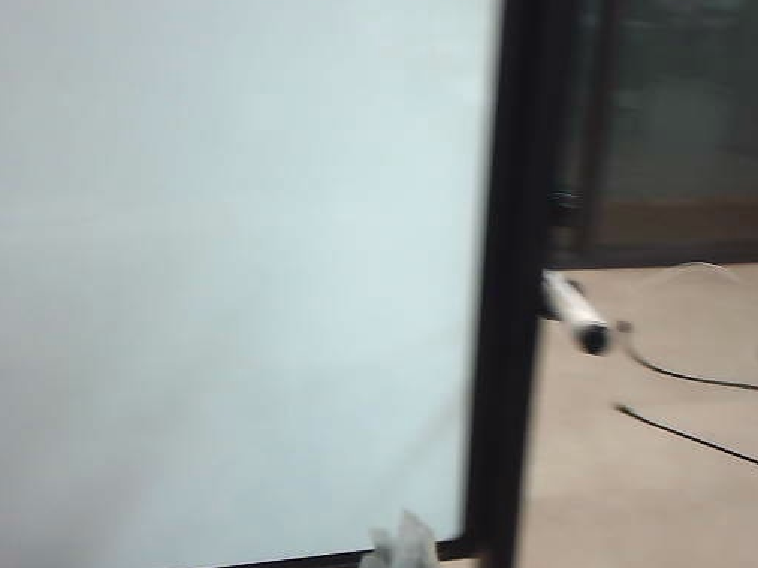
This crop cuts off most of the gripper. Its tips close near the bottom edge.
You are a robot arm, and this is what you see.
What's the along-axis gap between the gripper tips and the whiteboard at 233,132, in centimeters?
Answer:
~23.2 cm
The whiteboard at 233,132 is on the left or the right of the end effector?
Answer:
left
